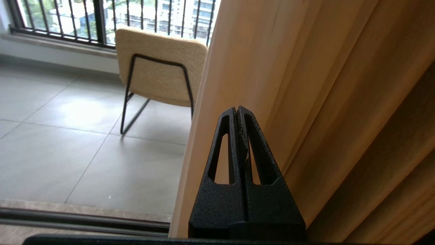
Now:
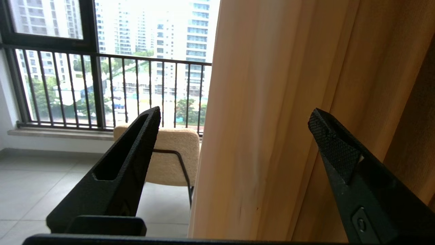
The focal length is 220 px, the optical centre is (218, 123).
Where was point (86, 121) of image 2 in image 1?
[85, 35]
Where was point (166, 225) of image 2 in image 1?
[166, 143]
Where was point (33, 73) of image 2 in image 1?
out of view
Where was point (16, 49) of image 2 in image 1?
out of view
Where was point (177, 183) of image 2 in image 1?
[180, 103]
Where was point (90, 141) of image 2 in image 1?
[91, 56]
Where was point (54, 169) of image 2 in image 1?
[53, 81]
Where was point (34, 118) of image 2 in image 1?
[28, 25]
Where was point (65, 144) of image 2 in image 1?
[64, 57]
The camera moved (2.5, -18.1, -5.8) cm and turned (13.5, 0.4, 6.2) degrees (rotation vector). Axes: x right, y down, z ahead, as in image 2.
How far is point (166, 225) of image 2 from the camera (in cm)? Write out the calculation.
Same point in image 1: (166, 143)
Lens distortion: small
Without the rotation = (166, 143) rotated by (-13.5, -0.4, -6.2) degrees = (167, 203)
Parallax in y = 203 - 225 = -22 px
Pixels from centre = 203 - 123 = 80 px
Depth = (focal length * move down - pixels from centre * move ahead) / parallax = (220 * (-18.1) - 80 * (-5.8)) / (-22) = (-3982 - (-464)) / (-22) = -3518 / (-22) = 159.9 cm
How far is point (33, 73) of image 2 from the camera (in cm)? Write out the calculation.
Same point in image 1: out of view, so can't triangulate
Depth: about 203.0 cm
